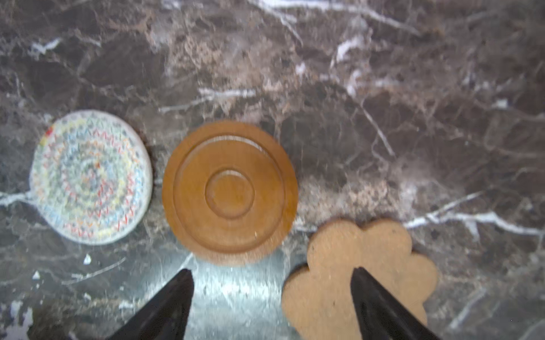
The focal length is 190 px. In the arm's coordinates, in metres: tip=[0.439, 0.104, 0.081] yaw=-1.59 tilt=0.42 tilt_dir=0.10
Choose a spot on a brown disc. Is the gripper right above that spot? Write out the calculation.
Brown disc: at (230, 182)
Going straight down, the gripper lands at: (272, 233)
Gap right in the picture ≈ -0.035 m
Gap up in the picture ≈ 0.038 m
Picture right, in the arm's axes = (cos(yaw), sin(yaw)) = (cos(-1.59), sin(-1.59)) = (-0.019, -1.000)
Picture up, in the arm's axes = (-sin(yaw), cos(yaw)) = (1.000, -0.019)
Move = gap right × picture right + gap up × picture up = -0.035 × (-0.019, -1.000) + 0.038 × (1.000, -0.019) = (0.039, 0.034) m
New position = tip + move = (0.439, 0.104) + (0.039, 0.034) = (0.478, 0.138) m
Distance to move = √(0.039² + 0.034²) = 0.052 m
Lined up (within 0.02 m)? 0.052 ≥ 0.02, so no
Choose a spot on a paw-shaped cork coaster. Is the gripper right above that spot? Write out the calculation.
Paw-shaped cork coaster: at (345, 247)
Going straight down, the gripper lands at: (272, 233)
Gap right in the picture ≈ 0.059 m
Gap up in the picture ≈ -0.011 m
Picture right, in the arm's axes = (cos(yaw), sin(yaw)) = (cos(-1.59), sin(-1.59)) = (-0.019, -1.000)
Picture up, in the arm's axes = (-sin(yaw), cos(yaw)) = (1.000, -0.019)
Move = gap right × picture right + gap up × picture up = 0.059 × (-0.019, -1.000) + (-0.011) × (1.000, -0.019) = (-0.012, -0.059) m
New position = tip + move = (0.439, 0.104) + (-0.012, -0.059) = (0.427, 0.045) m
Distance to move = √((-0.012)² + (-0.059)²) = 0.060 m
Lined up (within 0.02 m)? 0.060 ≥ 0.02, so no
